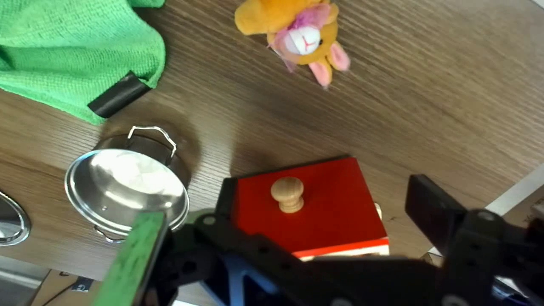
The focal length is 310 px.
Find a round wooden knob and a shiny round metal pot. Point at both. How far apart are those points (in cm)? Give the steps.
Round wooden knob: pixel (287, 187), depth ≈ 22.3 cm
Shiny round metal pot: pixel (114, 191), depth ≈ 29.5 cm
Difference across the image ≈ 16.1 cm
Depth difference = 29.5 − 22.3 = 7.2 cm
Straight-line distance = √(difference across the image² + depth difference²) = √(16.1² + 7.2²) = 17.6 cm
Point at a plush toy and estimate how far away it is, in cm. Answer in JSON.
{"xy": [297, 22], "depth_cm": 17.9}
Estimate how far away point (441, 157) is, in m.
0.27
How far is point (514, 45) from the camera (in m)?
0.22
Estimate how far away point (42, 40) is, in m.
0.19
